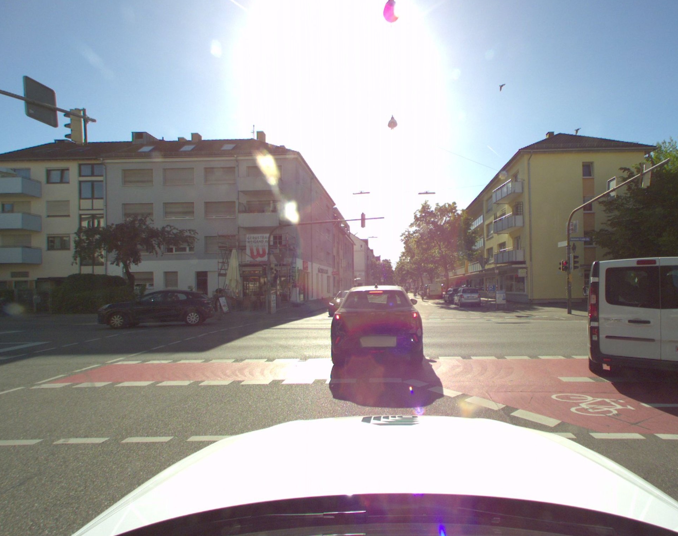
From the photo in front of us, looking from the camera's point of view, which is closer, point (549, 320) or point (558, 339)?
point (558, 339)

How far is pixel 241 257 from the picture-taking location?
27944 mm

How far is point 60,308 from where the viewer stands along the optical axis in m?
23.4

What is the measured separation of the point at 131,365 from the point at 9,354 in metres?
4.70

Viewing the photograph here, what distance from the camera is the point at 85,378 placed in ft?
22.2

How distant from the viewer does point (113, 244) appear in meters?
22.0

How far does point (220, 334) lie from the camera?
1173cm

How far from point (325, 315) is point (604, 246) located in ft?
62.1

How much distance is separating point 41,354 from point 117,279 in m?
19.5

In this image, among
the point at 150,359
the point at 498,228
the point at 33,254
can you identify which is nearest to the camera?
the point at 150,359

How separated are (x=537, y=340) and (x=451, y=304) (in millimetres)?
21256

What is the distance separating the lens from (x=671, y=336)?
4.23m

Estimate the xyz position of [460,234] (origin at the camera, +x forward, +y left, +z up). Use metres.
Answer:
(32.54, -12.06, 3.27)

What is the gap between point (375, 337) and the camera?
615 cm

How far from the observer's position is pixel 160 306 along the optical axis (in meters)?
15.0

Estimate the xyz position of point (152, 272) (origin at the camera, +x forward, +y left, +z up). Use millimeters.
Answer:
(30560, 14952, -442)

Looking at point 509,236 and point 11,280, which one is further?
point 11,280

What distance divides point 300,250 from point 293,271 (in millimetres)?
2122

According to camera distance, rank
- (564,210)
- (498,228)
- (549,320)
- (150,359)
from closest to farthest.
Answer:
(150,359) → (549,320) → (564,210) → (498,228)

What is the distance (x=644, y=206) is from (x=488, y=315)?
14313 millimetres

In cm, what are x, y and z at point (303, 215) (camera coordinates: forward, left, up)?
(3091, 283, 447)

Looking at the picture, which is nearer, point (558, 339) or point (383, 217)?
point (558, 339)

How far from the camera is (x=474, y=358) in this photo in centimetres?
661
